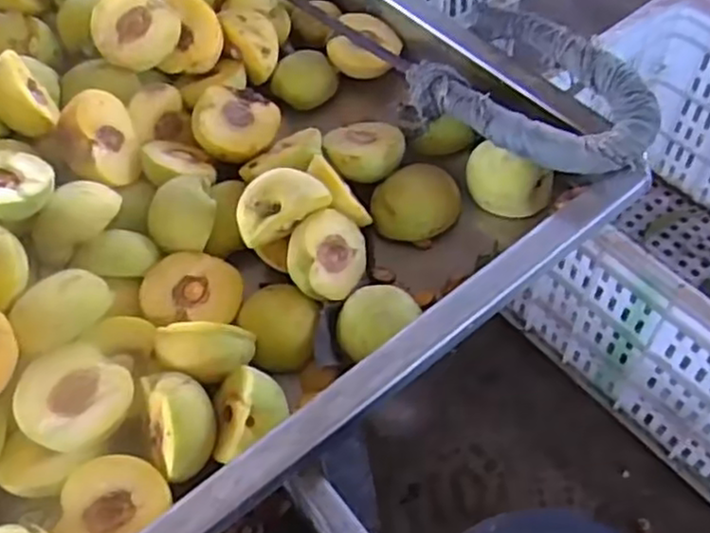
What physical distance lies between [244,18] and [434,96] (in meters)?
0.18

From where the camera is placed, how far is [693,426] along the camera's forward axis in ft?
2.44

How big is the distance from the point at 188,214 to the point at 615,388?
580 millimetres

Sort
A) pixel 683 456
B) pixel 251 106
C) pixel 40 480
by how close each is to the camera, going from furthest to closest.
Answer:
pixel 683 456, pixel 251 106, pixel 40 480

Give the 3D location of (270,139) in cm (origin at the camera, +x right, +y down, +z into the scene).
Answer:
(-6.3, -9.5, 53.4)

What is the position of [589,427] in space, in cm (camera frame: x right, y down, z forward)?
(28.2, 19.3, 85.2)

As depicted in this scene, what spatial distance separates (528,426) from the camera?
2.774 ft

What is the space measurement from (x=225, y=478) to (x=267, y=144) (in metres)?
0.26

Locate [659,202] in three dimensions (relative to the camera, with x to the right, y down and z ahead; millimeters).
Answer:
(438, -92, 1018)

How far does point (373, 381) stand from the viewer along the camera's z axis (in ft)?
1.25

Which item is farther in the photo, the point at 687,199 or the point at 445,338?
the point at 687,199

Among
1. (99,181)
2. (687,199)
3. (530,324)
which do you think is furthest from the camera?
(687,199)

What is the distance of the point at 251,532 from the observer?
0.78 metres

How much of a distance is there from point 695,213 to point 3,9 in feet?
2.92

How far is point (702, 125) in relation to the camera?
0.94 meters

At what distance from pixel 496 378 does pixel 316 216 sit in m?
0.50

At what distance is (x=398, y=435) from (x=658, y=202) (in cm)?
51.2

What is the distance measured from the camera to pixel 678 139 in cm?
98.6

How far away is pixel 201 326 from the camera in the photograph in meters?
0.41

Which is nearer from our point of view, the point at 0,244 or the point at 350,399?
the point at 350,399

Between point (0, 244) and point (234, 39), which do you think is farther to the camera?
point (234, 39)

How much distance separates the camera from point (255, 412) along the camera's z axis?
38.5cm

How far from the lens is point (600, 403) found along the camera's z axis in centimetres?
86.1
